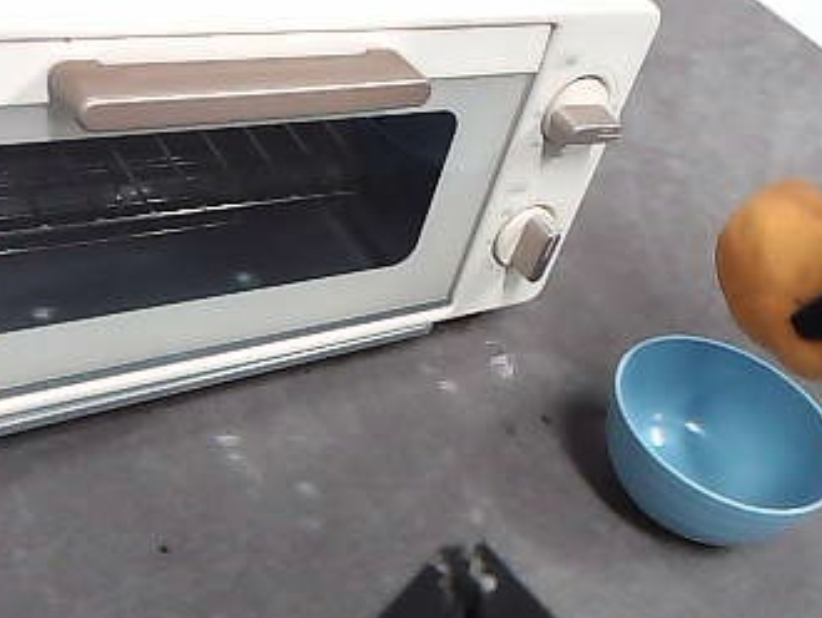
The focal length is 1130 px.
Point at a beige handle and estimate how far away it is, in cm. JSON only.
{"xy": [305, 85], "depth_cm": 39.7}
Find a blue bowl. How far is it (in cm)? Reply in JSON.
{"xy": [726, 452], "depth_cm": 60.0}
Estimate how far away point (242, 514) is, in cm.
50.0
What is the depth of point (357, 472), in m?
0.537
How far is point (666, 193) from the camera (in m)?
0.824
